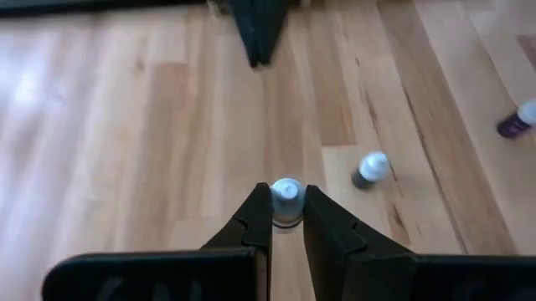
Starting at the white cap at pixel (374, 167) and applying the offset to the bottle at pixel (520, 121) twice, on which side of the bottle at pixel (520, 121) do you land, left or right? right
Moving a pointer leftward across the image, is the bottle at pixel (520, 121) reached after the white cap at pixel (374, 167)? no
